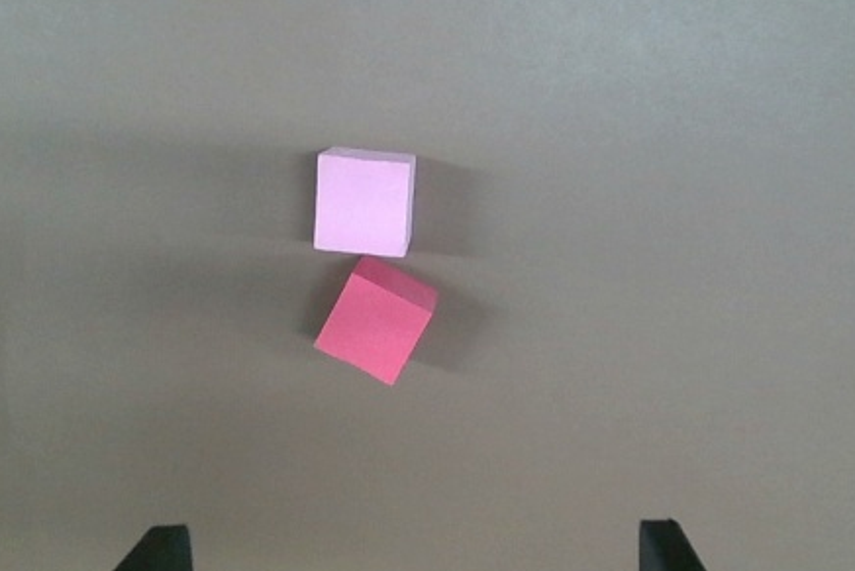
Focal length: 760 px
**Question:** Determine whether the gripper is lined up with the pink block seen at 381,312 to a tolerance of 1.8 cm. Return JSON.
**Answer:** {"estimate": false}

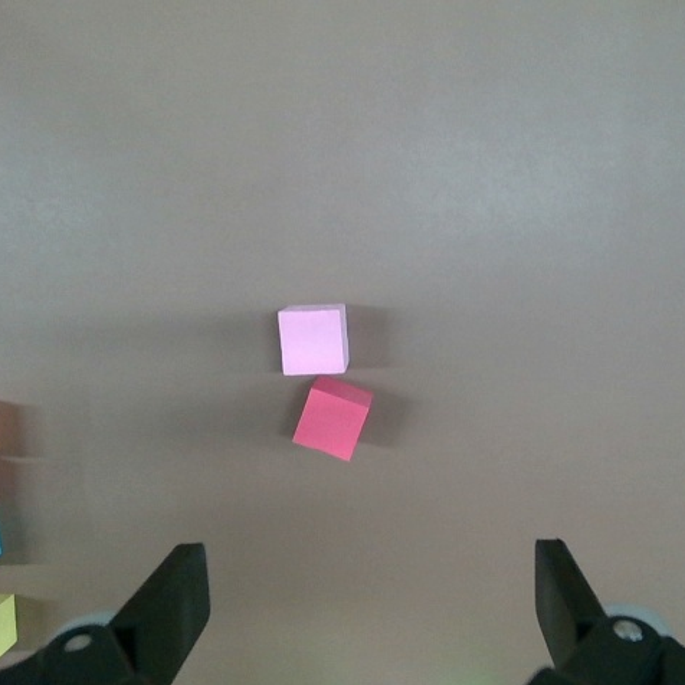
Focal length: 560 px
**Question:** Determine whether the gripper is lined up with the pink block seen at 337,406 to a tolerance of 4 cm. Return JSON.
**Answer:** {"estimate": false}

